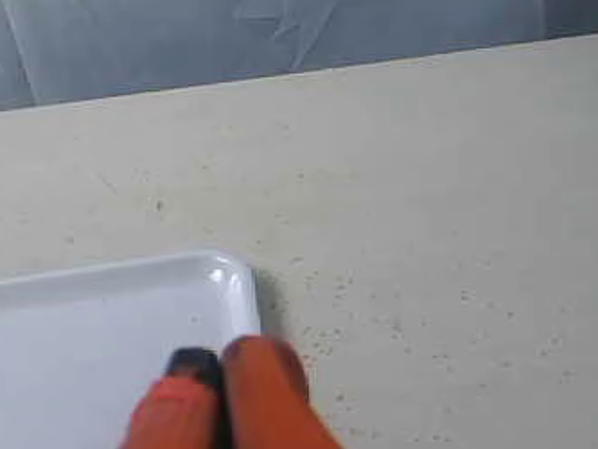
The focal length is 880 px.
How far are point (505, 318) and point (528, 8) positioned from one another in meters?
0.415

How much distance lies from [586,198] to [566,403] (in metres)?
0.159

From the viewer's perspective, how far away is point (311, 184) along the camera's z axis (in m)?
0.549

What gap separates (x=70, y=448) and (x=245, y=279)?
0.407 ft

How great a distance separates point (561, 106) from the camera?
1.955 ft

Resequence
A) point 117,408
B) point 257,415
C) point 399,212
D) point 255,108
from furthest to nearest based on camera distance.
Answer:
point 255,108 → point 399,212 → point 117,408 → point 257,415

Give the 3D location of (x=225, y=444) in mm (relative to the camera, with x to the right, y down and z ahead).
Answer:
(-8, 25, 102)

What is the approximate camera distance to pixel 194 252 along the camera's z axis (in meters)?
0.476

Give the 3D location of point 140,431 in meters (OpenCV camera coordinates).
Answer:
(-0.017, 0.022, 0.093)

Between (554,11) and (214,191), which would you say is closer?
(214,191)

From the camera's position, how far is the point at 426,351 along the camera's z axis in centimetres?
41.5

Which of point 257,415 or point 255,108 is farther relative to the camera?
point 255,108

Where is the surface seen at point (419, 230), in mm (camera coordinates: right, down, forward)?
(65, 3, 495)

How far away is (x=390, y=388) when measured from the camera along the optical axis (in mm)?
396

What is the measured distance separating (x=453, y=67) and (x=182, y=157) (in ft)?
0.720

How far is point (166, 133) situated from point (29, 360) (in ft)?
0.786

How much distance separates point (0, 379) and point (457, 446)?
0.694ft

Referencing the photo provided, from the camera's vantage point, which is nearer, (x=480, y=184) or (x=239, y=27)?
(x=480, y=184)

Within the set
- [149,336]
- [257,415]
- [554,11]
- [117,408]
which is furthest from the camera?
[554,11]

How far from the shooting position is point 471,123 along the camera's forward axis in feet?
1.938

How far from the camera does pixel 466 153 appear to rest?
0.558 metres

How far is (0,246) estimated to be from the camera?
52.1 cm

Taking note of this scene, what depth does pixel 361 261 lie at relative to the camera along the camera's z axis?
47.6 centimetres
